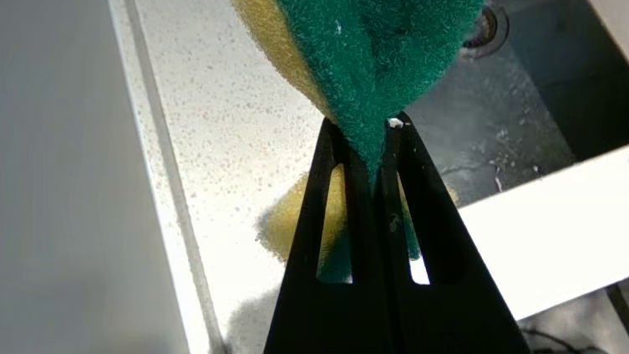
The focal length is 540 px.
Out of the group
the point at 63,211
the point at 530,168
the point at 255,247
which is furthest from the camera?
the point at 530,168

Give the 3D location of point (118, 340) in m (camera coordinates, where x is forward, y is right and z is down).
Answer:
(0.298, -0.106, 0.088)

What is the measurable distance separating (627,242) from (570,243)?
4.5 centimetres

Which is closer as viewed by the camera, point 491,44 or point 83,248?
point 83,248

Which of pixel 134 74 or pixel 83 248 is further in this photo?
pixel 134 74

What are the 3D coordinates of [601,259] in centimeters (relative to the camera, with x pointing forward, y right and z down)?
(43.1, 23.0, 6.5)

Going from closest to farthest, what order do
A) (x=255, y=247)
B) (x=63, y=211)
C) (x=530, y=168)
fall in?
(x=63, y=211)
(x=255, y=247)
(x=530, y=168)

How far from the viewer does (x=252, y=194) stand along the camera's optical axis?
0.48m

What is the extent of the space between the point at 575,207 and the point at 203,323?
1.023 ft

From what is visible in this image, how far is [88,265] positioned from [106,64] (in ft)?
0.67

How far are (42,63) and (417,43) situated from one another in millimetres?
288

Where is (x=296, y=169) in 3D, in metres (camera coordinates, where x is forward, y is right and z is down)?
(0.482, -0.016, -0.007)

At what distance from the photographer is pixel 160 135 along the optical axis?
0.47 m

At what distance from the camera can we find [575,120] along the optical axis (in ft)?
2.31

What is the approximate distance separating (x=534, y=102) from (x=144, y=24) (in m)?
0.51

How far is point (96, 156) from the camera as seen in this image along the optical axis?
35.7 centimetres

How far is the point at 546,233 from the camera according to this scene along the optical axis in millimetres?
442

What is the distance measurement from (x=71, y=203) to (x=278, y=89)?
0.25 meters

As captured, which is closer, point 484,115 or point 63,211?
point 63,211

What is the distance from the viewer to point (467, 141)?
0.71 m

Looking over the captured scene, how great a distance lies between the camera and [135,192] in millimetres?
403

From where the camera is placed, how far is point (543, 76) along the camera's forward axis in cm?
73.4

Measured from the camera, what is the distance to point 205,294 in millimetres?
434
